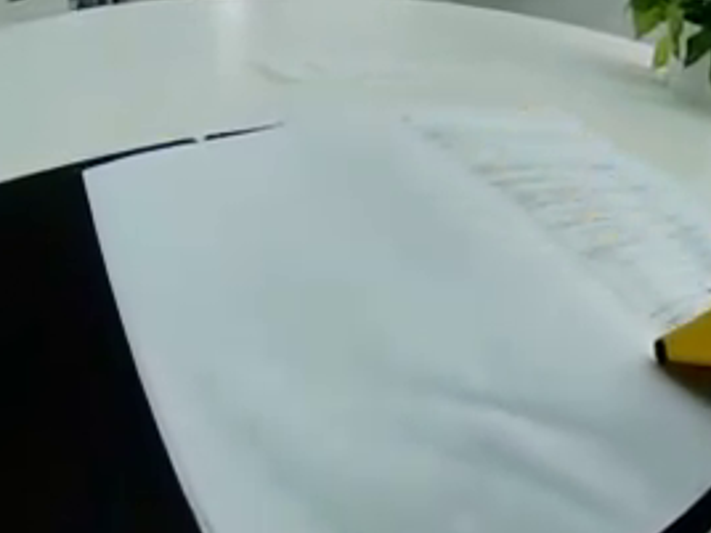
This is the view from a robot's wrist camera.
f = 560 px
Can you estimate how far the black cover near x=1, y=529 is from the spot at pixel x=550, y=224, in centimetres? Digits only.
26.4
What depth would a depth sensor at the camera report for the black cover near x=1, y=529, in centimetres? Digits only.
11.6
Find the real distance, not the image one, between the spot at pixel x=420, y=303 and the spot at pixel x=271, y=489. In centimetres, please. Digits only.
9.5
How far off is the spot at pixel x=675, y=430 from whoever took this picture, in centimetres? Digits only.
16.6
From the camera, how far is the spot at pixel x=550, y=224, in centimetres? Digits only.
27.0
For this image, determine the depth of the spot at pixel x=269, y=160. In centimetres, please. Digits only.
29.9
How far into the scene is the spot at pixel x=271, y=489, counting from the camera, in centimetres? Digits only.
13.8
